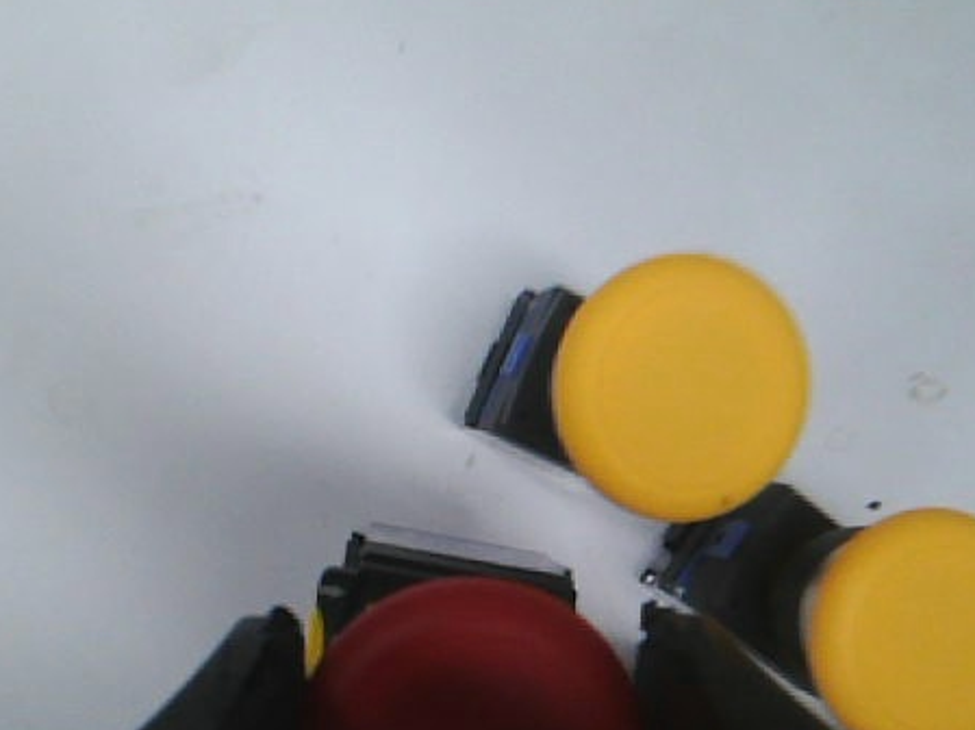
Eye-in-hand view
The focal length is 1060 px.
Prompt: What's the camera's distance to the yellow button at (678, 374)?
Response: The camera is 15.2 cm from the yellow button at (678, 374).

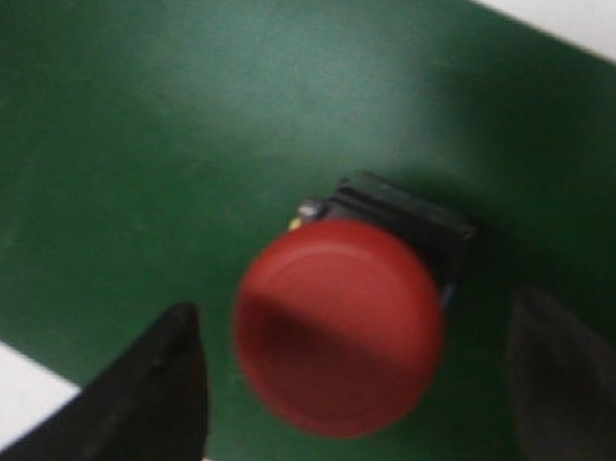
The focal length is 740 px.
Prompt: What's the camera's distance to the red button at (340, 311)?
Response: The camera is 12.2 cm from the red button at (340, 311).

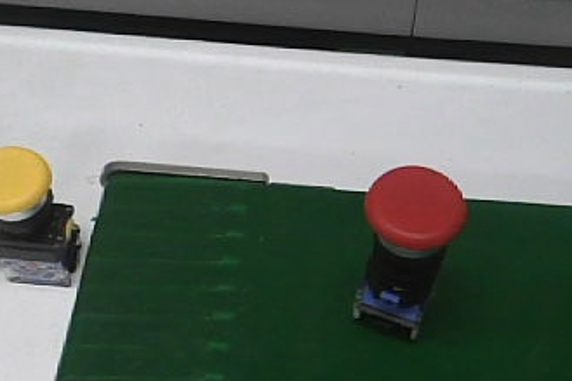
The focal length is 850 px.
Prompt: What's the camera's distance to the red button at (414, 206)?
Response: The camera is 32.1 cm from the red button at (414, 206).

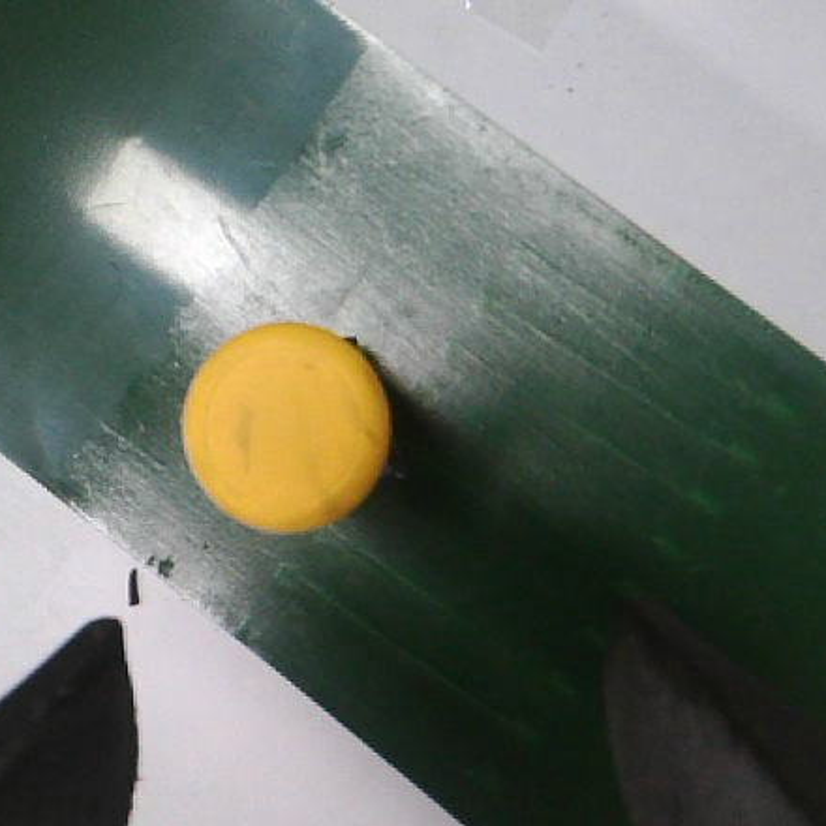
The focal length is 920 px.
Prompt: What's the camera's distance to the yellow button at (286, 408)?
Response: The camera is 15.4 cm from the yellow button at (286, 408).

